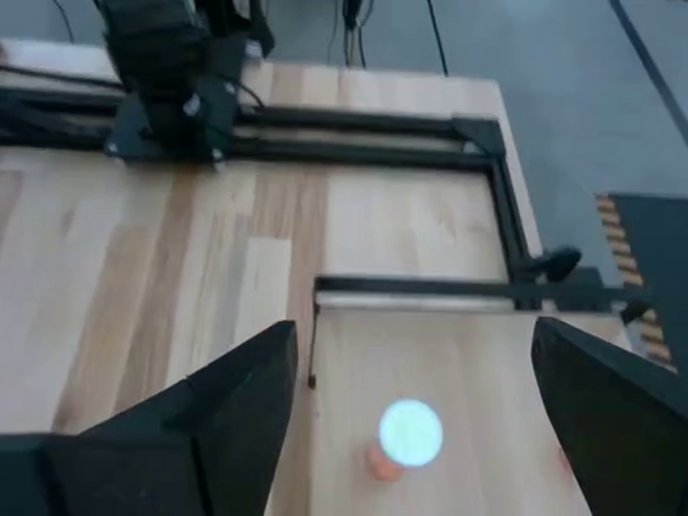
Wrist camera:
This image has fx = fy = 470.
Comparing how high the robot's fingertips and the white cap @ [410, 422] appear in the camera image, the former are higher.
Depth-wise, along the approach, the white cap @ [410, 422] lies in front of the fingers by 2.4 inches.
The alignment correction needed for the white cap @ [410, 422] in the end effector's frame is 0.2 inches right and 2.9 inches down.
